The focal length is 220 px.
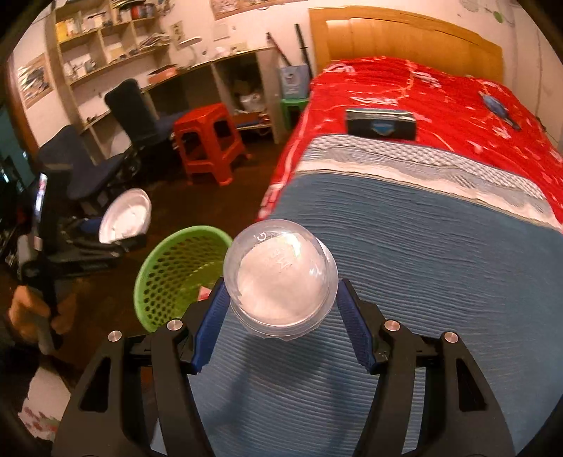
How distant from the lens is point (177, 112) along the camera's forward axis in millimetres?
1968

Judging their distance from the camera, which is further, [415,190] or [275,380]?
[415,190]

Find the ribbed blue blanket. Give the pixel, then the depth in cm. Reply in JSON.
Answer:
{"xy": [440, 267], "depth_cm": 20.3}

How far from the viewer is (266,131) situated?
155.2 cm

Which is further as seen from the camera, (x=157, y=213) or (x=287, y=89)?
(x=287, y=89)

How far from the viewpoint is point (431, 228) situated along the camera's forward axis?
0.801ft

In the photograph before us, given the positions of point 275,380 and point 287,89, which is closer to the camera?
point 275,380

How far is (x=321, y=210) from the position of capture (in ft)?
0.961

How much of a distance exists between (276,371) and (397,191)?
296 mm

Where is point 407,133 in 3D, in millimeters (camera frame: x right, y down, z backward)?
(286, -216, -406)

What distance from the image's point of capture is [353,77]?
0.972 metres

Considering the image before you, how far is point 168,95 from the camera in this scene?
5.884 feet

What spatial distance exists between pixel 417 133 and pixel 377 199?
1.028 ft

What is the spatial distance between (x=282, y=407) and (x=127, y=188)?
1.876 m

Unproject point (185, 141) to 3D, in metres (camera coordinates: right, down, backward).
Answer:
(-0.644, -0.557, -1.243)

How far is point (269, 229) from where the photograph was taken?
0.435ft

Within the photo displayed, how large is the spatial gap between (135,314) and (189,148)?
108.8cm

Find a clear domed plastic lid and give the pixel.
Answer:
(280,278)

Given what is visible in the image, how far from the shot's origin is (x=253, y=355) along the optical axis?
17.0 cm
